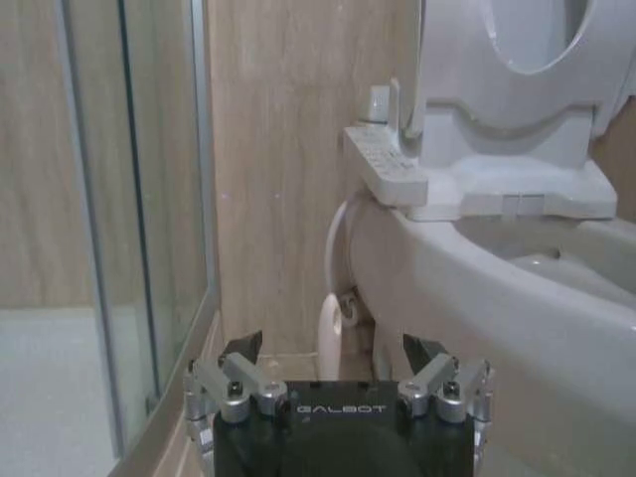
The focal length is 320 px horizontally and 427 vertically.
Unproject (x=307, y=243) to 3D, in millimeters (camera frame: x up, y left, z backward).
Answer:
(-4, 39, -913)

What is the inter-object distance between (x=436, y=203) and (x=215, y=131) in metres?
0.552

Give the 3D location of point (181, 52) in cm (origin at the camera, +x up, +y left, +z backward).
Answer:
(32.5, 32.0, -73.1)

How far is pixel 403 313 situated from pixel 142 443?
1.551 ft

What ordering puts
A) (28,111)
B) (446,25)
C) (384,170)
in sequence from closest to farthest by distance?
(384,170)
(446,25)
(28,111)

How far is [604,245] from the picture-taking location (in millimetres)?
547

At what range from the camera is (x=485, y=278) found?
0.386 metres

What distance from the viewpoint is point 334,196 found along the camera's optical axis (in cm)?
89.9

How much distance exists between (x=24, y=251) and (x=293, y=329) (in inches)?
27.61

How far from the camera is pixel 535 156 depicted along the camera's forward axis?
1.980 ft

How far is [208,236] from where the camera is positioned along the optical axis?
0.816 meters

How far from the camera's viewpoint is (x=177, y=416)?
2.248 ft

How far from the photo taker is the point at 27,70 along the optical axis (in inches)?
29.25

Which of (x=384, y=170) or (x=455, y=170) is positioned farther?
(x=455, y=170)

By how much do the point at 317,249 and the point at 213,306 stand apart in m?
0.304

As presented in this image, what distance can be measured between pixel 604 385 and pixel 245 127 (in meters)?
0.750

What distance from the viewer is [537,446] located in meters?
0.358

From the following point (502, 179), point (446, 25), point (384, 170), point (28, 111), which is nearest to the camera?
point (384, 170)

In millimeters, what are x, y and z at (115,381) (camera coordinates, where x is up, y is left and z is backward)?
(-148, 291, -452)

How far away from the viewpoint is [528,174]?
23.10 inches

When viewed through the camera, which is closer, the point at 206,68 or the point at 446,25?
the point at 446,25

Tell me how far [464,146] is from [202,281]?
2.140 ft

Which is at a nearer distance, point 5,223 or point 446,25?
point 446,25
